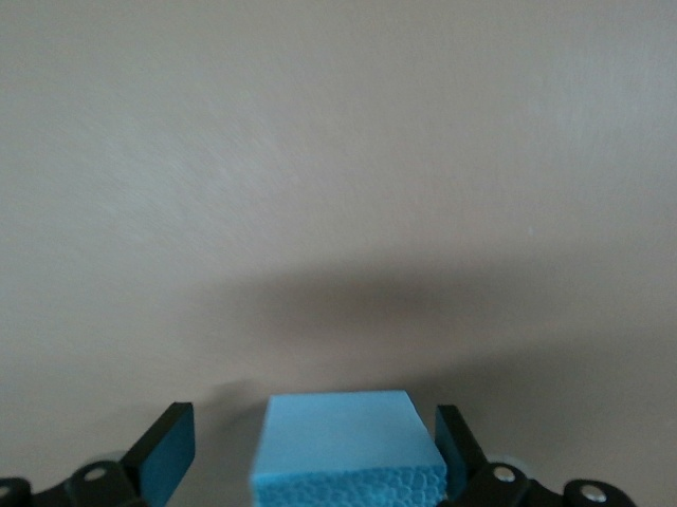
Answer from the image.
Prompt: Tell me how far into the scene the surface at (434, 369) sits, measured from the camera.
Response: Roughly 18.0 centimeters.

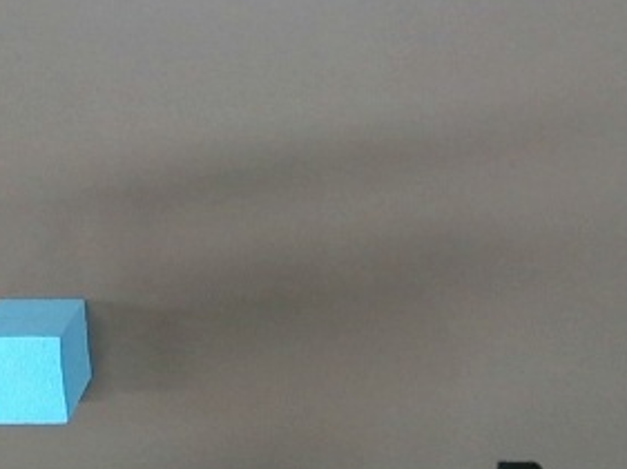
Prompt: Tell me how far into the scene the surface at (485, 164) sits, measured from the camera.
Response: Roughly 56.8 centimeters.

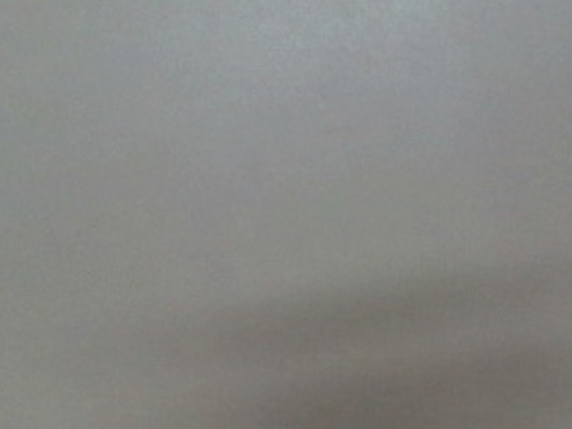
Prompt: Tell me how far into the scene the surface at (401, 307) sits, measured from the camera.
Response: Roughly 57.7 centimeters.

